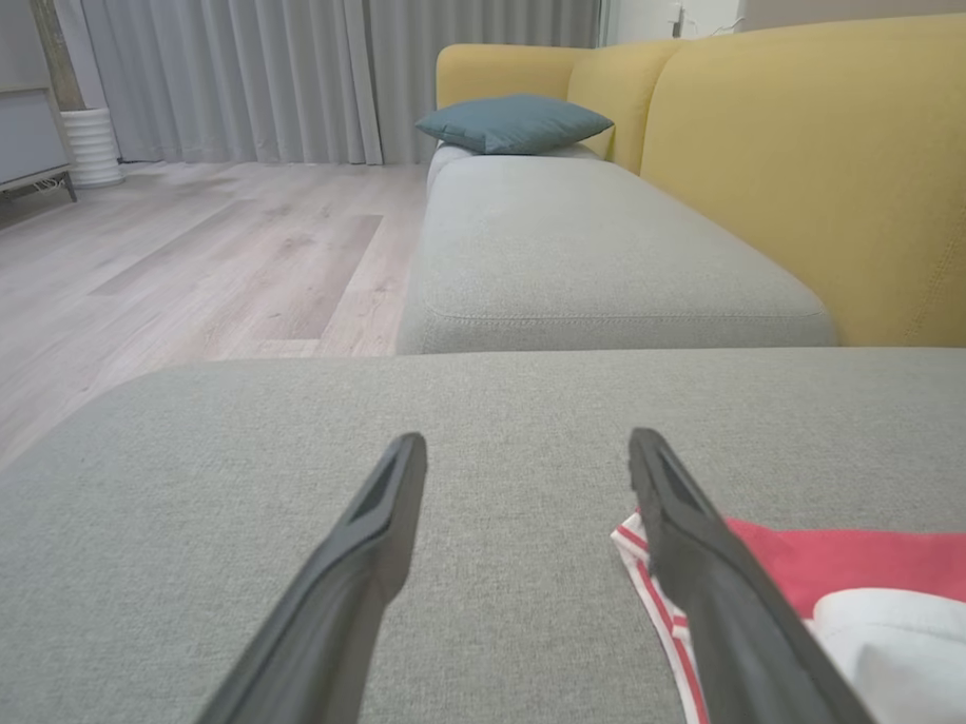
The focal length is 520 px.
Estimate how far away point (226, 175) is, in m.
2.95
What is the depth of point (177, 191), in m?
2.57
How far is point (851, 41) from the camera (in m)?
0.71
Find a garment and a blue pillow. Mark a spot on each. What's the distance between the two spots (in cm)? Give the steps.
Garment: at (904, 549), depth ≈ 23.3 cm
Blue pillow: at (514, 122), depth ≈ 154.0 cm
Offset in the image plane ≈ 93.3 cm
Depth offset = 154.0 - 23.3 = 130.7 cm
Distance = √(offset in the image plane² + depth offset²) = √(93.3² + 130.7²) = 160.6 cm
